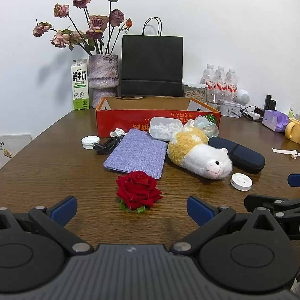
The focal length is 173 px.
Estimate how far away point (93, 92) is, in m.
0.713
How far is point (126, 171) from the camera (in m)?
0.276
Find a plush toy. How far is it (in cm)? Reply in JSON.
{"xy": [199, 152], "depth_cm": 26.3}
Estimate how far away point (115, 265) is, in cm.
4.9
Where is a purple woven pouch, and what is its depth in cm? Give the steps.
Pixel: (137, 153)
Opposite edges: (115, 147), (165, 158)
Apparent size = √((165 - 115)² + (158 - 147)²) = 51 px
Real size ≈ 9.4 cm
Depth = focal length × real size / apparent size = 173 × 9.4 / 51 = 31.9 cm
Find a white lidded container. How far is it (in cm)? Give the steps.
Pixel: (165, 128)
Opposite edges: (149, 127), (180, 131)
Apparent size = √((180 - 149)² + (131 - 127)²) = 31 px
Real size ≈ 6.1 cm
Depth = focal length × real size / apparent size = 173 × 6.1 / 31 = 34.0 cm
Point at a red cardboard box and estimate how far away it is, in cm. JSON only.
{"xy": [124, 118], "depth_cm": 37.8}
